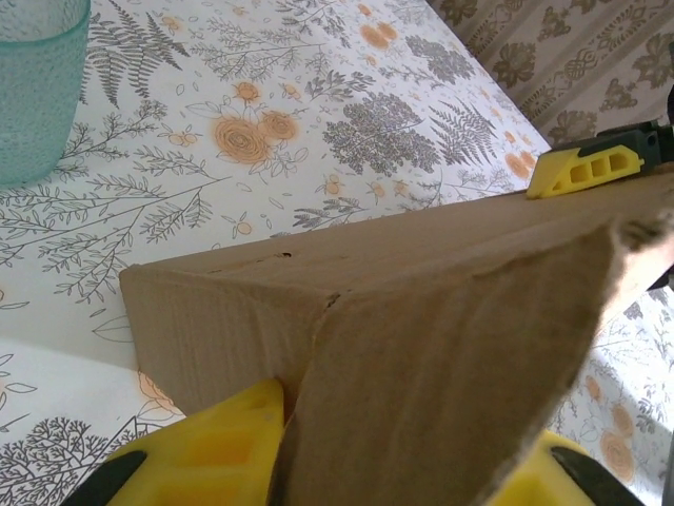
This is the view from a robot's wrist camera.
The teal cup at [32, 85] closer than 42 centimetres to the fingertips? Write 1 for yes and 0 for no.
1
